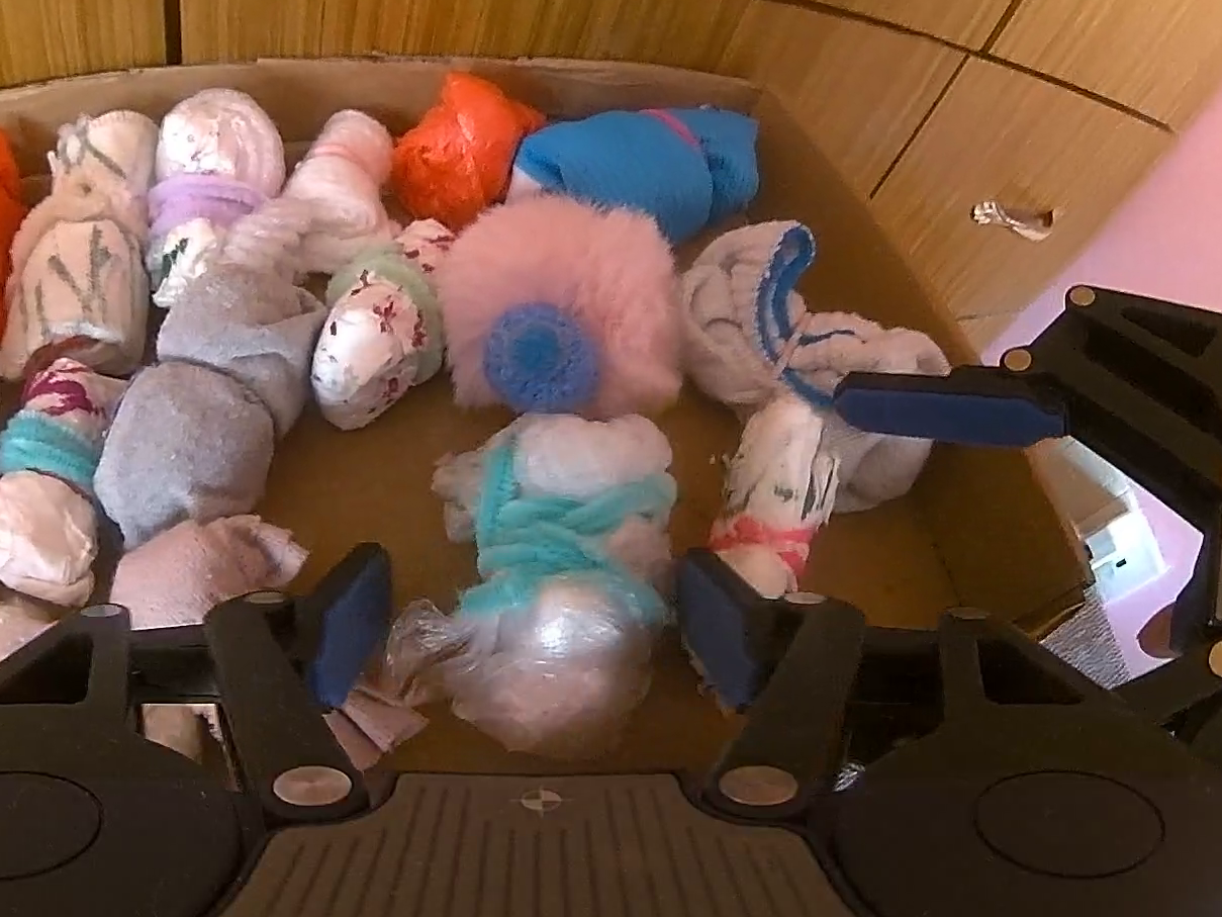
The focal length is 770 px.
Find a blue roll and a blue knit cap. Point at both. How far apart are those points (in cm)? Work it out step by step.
Blue roll: at (644, 168), depth: about 22.2 cm
Blue knit cap: at (552, 318), depth: about 16.6 cm
Gap in the image plane: about 5.8 cm
Depth gap = 22.2 - 16.6 = 5.6 cm
Distance = sqrt(gap in the image plane^2 + depth gap^2) = sqrt(5.8^2 + 5.6^2) = 8.1 cm
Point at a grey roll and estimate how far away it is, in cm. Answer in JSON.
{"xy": [200, 411], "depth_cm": 14.3}
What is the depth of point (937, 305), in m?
0.213
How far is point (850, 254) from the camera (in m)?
0.240
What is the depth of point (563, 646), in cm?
13.9
